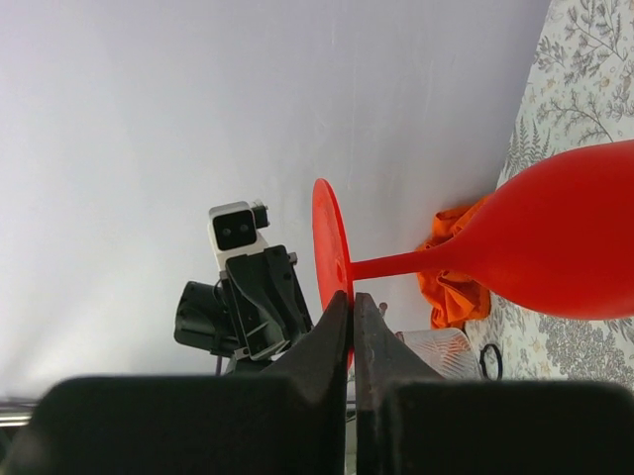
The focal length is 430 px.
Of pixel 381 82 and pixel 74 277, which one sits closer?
pixel 381 82

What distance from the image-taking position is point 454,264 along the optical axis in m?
0.171

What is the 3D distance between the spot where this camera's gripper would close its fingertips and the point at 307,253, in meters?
0.575

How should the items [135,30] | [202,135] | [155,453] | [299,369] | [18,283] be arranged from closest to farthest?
[155,453]
[299,369]
[135,30]
[202,135]
[18,283]

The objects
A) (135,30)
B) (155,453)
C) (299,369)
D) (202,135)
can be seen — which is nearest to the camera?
(155,453)

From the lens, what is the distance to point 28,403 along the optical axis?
92.7 centimetres

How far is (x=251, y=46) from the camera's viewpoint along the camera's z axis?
55.0 centimetres

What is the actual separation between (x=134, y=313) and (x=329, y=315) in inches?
30.51

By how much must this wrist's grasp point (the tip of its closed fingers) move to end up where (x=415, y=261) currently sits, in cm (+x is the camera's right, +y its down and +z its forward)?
(2.7, -1.0, 2.2)

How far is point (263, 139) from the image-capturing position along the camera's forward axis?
0.618 m

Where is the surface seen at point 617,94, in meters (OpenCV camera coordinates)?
(0.269, -0.128, 0.358)

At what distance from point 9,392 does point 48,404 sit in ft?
3.658

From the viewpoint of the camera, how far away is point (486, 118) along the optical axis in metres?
0.591

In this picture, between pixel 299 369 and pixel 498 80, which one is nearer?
pixel 299 369

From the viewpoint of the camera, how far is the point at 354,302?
0.126 metres

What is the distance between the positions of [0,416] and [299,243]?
28.35 inches

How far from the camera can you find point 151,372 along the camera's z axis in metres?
0.891

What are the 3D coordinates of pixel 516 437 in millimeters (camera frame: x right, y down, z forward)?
(14, 14, 29)

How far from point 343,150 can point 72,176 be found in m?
0.397

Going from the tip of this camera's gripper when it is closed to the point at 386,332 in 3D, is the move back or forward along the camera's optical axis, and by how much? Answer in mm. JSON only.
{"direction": "back", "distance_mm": 50}

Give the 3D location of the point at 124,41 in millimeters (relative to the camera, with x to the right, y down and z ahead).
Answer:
(-236, -242, 551)

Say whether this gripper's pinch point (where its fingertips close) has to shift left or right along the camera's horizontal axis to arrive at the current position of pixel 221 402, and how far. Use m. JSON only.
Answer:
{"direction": "left", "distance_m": 0.020}

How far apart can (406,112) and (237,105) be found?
232 millimetres

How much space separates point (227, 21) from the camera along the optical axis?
1.757ft

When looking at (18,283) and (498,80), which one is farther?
(18,283)

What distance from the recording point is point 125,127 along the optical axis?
61.3 centimetres

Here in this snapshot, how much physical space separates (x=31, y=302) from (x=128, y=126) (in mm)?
403
